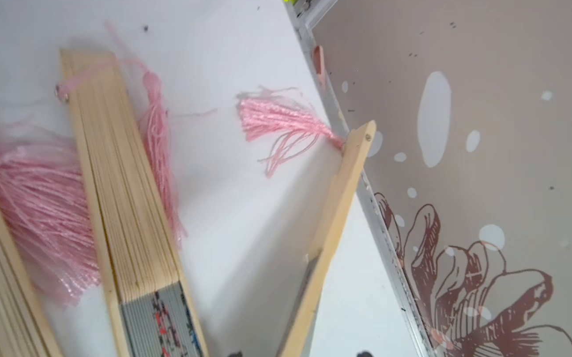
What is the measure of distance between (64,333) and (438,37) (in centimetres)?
25.7

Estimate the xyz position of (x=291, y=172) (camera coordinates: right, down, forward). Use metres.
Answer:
(0.004, -0.003, 0.192)

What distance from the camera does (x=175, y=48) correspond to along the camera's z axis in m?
0.169

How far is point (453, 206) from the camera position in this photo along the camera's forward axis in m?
0.226

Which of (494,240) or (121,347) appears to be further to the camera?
(494,240)

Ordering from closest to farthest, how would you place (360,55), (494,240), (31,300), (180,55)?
(31,300) → (180,55) → (494,240) → (360,55)

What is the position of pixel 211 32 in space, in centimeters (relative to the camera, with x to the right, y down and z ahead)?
(-4.3, -7.9, 18.3)

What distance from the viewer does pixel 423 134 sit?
0.756 feet

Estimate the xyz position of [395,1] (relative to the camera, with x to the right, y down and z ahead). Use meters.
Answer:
(0.081, -0.119, 0.222)

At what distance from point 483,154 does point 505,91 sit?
39 mm

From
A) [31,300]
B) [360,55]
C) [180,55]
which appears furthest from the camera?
[360,55]

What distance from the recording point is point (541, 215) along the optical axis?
179 millimetres

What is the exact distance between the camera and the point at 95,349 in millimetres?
124

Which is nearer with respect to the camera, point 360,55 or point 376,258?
point 376,258

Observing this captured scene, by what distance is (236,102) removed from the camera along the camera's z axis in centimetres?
18.2

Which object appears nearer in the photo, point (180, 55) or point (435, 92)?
point (180, 55)

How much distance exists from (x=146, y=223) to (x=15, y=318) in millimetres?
52

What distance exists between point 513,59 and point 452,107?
43 millimetres

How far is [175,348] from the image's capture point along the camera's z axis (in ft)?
0.432

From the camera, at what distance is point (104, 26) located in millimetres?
153

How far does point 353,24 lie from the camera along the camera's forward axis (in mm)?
256

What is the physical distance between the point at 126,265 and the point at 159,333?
0.031m

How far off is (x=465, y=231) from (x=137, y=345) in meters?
0.228
